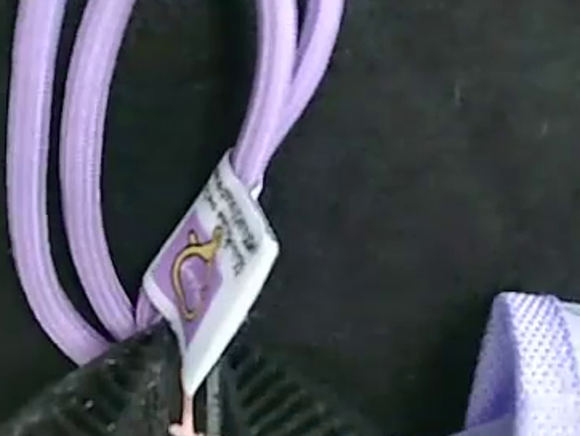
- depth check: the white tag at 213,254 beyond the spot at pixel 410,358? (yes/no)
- No.
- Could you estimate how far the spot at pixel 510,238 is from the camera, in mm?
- I'd say 134mm.
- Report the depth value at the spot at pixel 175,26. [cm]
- 11.5cm or so.
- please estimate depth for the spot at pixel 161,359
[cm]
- Looks like 11.3cm.
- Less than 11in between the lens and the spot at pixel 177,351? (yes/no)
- Yes.
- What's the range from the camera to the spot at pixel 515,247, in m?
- I'd estimate 0.135m.
